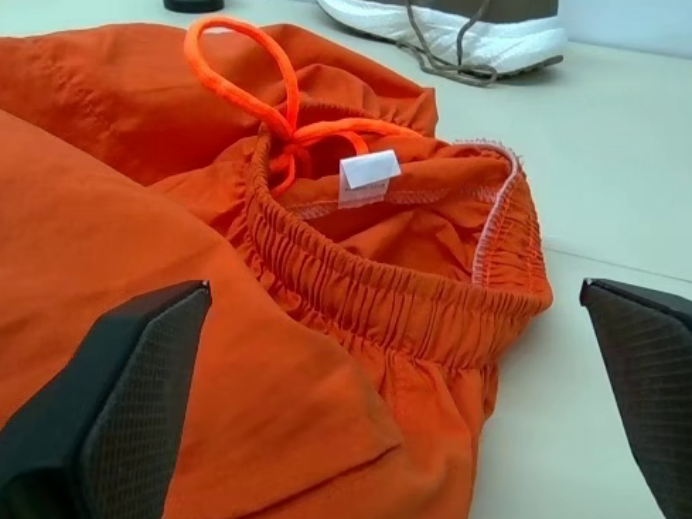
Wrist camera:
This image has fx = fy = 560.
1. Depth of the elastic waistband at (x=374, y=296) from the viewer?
It's roughly 6.7 in from the lens.
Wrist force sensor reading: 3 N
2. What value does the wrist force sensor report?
3 N
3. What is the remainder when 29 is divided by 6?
The remainder is 5.
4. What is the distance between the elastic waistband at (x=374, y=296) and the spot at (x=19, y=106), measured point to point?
Close to 6.2 in.
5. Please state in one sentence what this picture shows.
The picture shows an orange garment with a gathered waistband and a drawstring lying on a pale surface, with the two dark fingers of a gripper in the foreground.
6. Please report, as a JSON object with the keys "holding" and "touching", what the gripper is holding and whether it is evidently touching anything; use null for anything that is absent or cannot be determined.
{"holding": null, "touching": null}
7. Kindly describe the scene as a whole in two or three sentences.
An orange garment with an elasticated opening, a bright orange drawstring and a white label inside is spread over a pale, smooth surface. Behind it, part of a shoe with a white lower portion and brownish-grey laces is visible, along with a small part of a dark object at the top edge. Two dark, textured gripper fingers are open at the left and right of the view.
